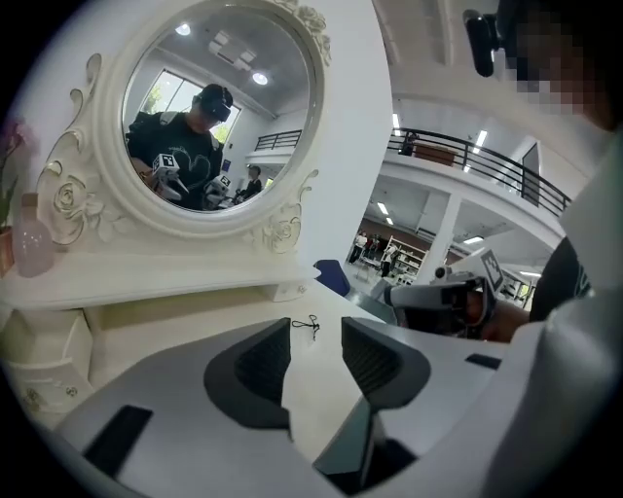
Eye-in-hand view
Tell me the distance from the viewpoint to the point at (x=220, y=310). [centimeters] about 28.4 centimeters
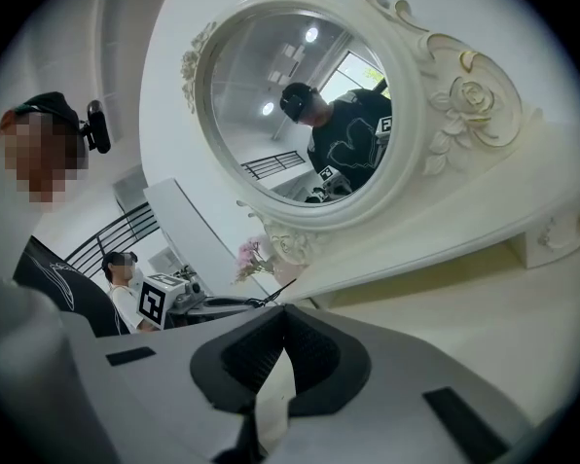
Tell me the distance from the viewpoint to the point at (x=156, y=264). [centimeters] about 232.6 centimeters
